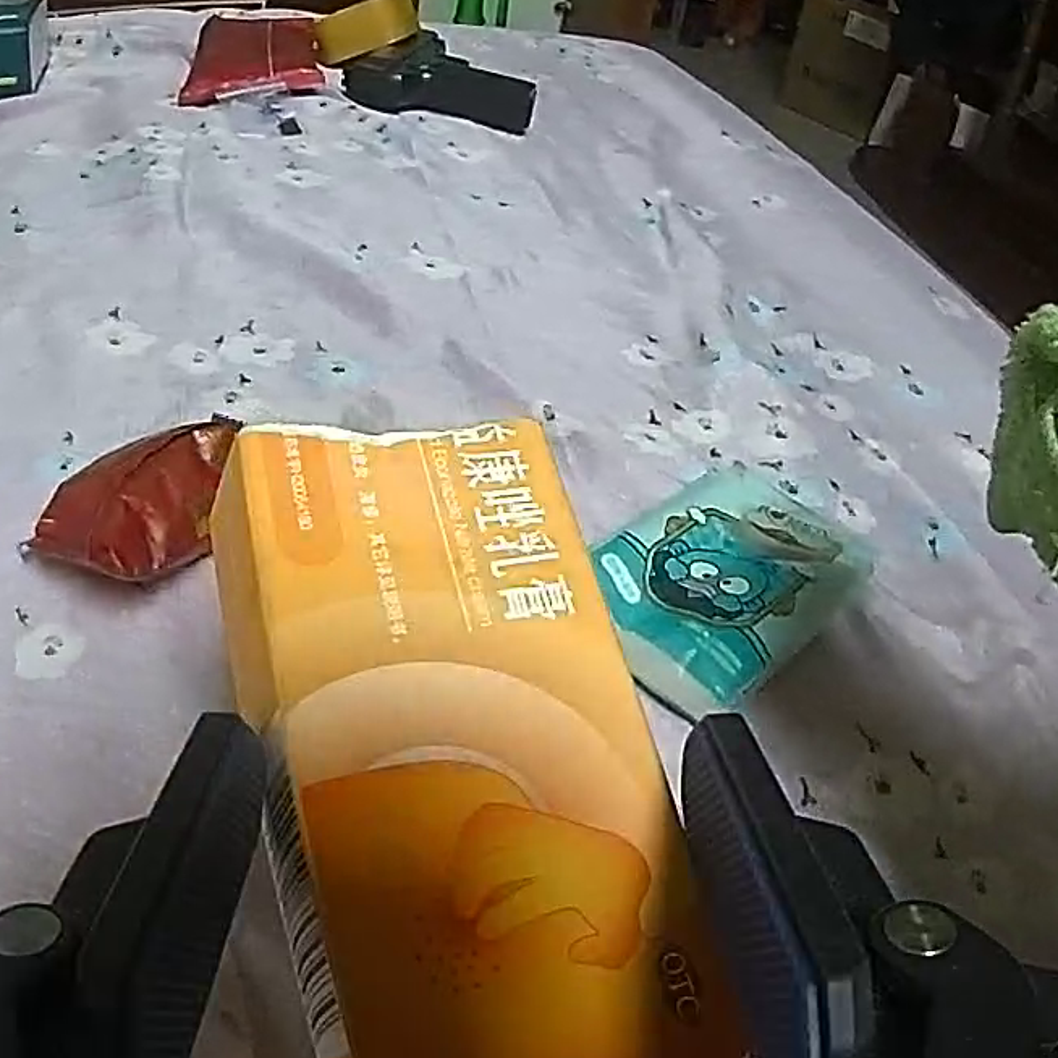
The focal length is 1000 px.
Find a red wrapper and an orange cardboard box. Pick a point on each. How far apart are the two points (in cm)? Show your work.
Red wrapper: pixel (135, 516), depth ≈ 22.7 cm
Orange cardboard box: pixel (502, 947), depth ≈ 10.0 cm
Gap in the image plane ≈ 9.3 cm
Depth gap = 22.7 - 10.0 = 12.7 cm
Straight-line distance = √(gap in the image plane² + depth gap²) = √(9.3² + 12.7²) = 15.7 cm
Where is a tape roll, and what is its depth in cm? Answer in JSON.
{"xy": [385, 20], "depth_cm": 59.7}
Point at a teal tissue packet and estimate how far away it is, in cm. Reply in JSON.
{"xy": [727, 575], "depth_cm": 24.5}
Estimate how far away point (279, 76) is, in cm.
54.6
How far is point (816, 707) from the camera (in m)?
0.239
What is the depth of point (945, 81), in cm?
280.7
